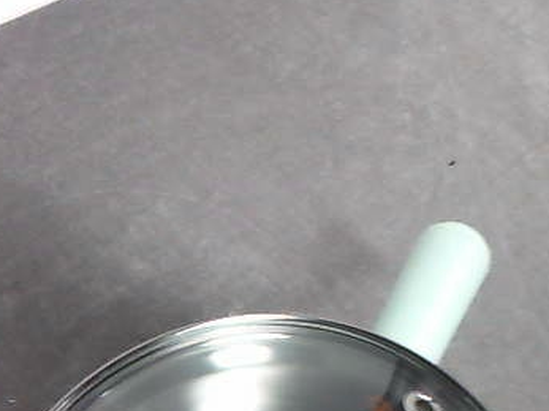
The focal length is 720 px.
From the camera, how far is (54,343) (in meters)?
0.379

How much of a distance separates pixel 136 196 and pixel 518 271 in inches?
9.27

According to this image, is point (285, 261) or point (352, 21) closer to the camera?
point (285, 261)

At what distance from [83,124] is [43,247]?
0.096 metres

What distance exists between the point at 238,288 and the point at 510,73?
0.919 ft

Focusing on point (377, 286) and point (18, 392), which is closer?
point (18, 392)

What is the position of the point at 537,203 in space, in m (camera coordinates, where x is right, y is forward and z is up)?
(0.173, 0.462, 0.002)

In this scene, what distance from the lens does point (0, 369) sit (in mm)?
369

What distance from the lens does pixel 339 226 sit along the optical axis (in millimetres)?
439

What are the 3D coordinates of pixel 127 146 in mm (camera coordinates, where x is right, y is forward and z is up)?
(-91, 466, 36)

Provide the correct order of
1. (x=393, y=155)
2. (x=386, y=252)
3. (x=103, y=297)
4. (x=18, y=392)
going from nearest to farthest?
(x=18, y=392) → (x=103, y=297) → (x=386, y=252) → (x=393, y=155)

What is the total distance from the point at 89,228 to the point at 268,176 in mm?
112

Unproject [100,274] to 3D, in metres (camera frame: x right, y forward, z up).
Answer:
(-0.096, 0.407, -0.039)

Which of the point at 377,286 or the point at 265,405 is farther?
the point at 377,286

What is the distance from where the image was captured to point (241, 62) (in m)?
0.523

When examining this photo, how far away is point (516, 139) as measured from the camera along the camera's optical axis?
19.55 inches

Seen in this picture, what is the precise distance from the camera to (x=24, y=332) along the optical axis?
0.382 m

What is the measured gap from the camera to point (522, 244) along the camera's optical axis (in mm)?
440

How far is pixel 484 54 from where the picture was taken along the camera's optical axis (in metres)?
0.551

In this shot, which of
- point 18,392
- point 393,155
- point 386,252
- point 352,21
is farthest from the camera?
point 352,21

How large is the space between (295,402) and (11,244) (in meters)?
0.237

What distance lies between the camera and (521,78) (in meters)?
0.537

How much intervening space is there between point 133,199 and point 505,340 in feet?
0.767
